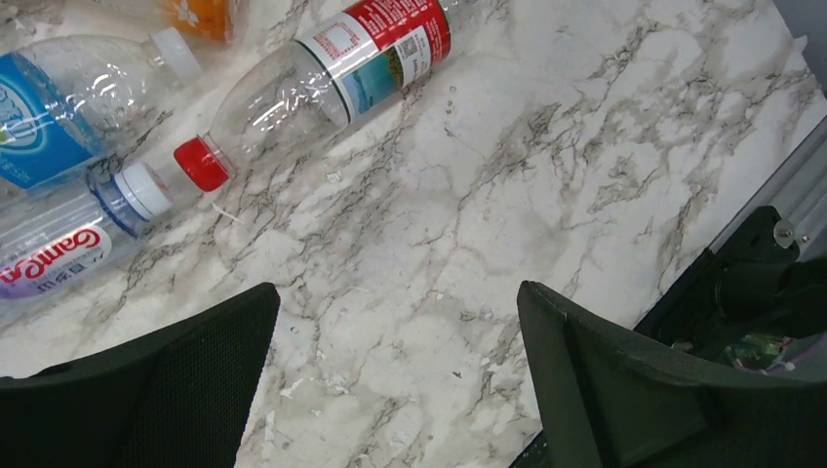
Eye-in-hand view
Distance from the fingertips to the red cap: 17.1 centimeters.
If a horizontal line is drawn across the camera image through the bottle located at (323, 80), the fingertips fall below it.
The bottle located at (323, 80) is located 16.2 centimeters from the end effector's fingertips.
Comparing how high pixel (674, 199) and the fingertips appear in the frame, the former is higher.
